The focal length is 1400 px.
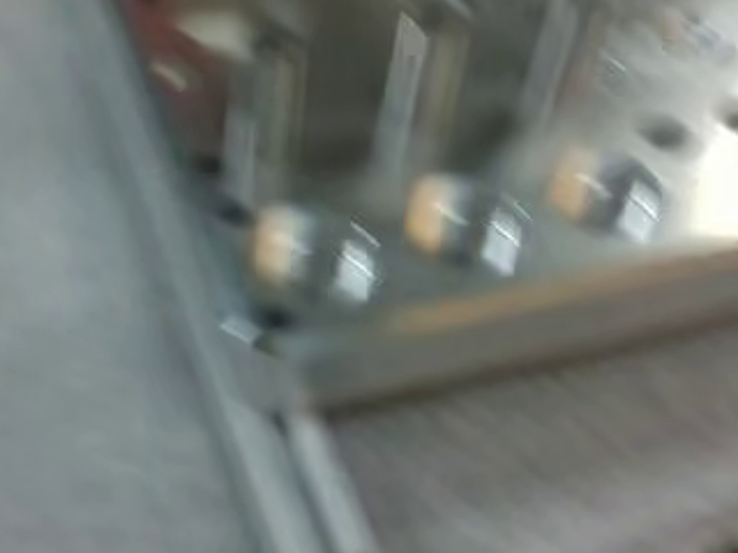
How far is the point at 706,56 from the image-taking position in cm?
49.9

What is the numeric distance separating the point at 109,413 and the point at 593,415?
0.508 feet

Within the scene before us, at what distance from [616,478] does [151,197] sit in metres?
0.180

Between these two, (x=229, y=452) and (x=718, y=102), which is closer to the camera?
(x=229, y=452)

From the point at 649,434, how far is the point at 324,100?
0.497 feet

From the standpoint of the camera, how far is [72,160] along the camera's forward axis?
19.99 inches

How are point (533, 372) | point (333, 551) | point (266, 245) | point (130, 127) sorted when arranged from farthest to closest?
point (130, 127) → point (533, 372) → point (266, 245) → point (333, 551)

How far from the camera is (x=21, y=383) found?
43.9cm

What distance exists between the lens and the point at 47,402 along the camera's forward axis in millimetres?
436

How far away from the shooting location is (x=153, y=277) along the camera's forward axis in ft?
1.557

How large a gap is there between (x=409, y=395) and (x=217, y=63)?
0.128m

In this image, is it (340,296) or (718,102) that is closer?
(340,296)

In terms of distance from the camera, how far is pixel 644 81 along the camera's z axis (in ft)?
1.597

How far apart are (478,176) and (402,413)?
0.080 metres

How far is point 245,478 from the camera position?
16.30 inches

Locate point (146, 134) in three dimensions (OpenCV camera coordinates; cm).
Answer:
(-7.3, -4.6, 46.1)

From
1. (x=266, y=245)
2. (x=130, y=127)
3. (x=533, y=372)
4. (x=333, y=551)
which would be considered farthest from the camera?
(x=130, y=127)

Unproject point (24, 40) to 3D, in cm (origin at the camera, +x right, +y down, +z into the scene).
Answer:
(-13.3, -9.1, 54.9)

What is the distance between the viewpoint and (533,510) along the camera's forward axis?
1.403 feet

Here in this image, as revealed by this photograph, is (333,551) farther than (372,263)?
No

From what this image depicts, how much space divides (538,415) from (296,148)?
0.116m

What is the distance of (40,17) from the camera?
0.560 meters

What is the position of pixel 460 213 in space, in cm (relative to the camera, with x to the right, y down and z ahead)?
(2.8, -2.0, 43.7)
